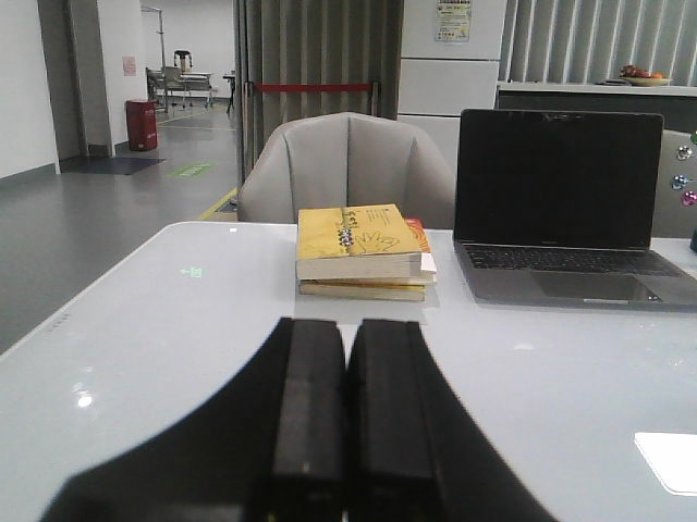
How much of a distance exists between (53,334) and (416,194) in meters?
0.781

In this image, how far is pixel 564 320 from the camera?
0.608 m

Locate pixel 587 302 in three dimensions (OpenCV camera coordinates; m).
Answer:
(0.285, 0.079, 0.643)

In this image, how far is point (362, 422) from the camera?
0.080 m

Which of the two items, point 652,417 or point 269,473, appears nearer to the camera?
point 269,473

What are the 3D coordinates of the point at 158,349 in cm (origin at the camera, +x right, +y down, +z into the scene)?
(-18.8, 11.1, 52.9)

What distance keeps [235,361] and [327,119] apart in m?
0.819

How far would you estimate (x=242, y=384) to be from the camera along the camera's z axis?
88mm

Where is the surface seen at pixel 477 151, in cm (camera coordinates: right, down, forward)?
(19.6, -13.1, 82.0)

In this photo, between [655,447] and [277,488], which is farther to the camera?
[655,447]

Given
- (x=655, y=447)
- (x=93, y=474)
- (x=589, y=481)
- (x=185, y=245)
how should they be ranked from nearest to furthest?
1. (x=93, y=474)
2. (x=589, y=481)
3. (x=655, y=447)
4. (x=185, y=245)

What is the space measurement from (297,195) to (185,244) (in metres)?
0.394

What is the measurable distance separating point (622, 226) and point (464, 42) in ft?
8.657

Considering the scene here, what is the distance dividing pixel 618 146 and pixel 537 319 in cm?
36.1

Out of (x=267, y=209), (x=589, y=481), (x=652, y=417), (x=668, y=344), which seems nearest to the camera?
(x=589, y=481)

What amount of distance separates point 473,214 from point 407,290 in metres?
0.248

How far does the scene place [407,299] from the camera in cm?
64.6

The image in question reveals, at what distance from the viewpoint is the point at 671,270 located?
74.7 centimetres

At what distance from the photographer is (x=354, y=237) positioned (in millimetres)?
668

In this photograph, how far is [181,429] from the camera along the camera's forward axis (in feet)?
0.237

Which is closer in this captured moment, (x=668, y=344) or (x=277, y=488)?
(x=277, y=488)

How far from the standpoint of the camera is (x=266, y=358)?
0.098 metres

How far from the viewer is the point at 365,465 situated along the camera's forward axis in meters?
0.071
